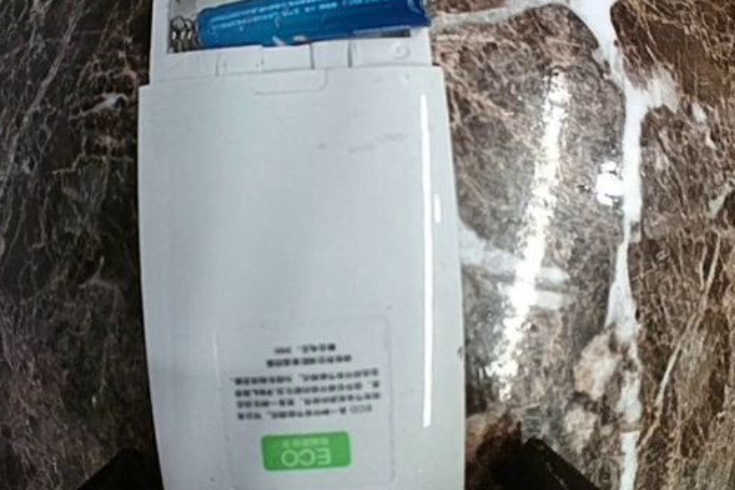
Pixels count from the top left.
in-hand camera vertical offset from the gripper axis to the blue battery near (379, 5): 85 mm up.
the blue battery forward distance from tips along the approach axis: 24 mm.
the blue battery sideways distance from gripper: 7 mm to the right.
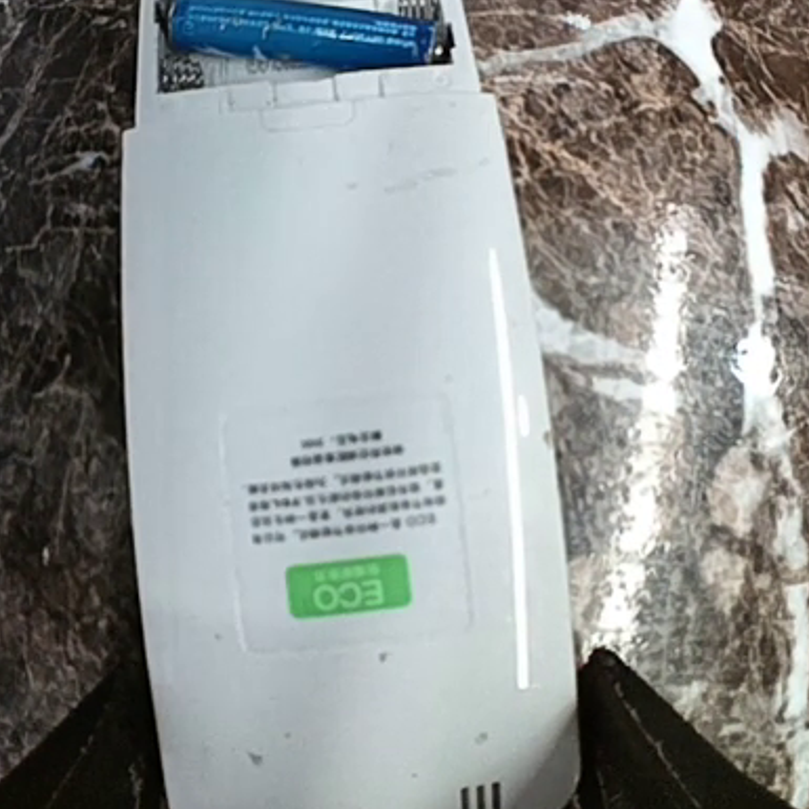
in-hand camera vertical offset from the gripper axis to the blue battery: 83 mm up.
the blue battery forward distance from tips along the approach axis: 48 mm.
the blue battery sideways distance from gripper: 4 mm to the left.
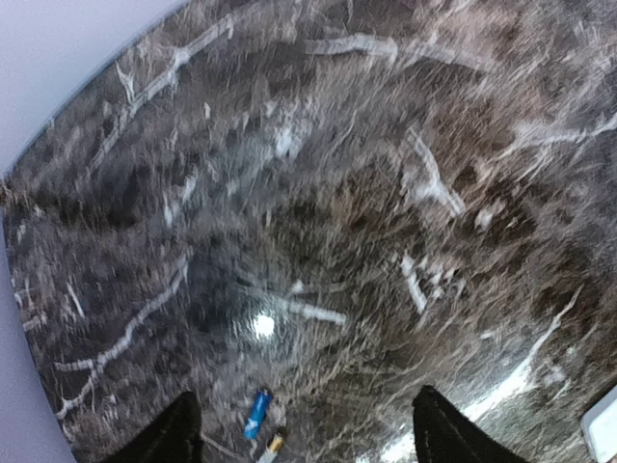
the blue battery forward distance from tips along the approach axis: 95 mm.
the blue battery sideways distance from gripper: 30 mm to the left.
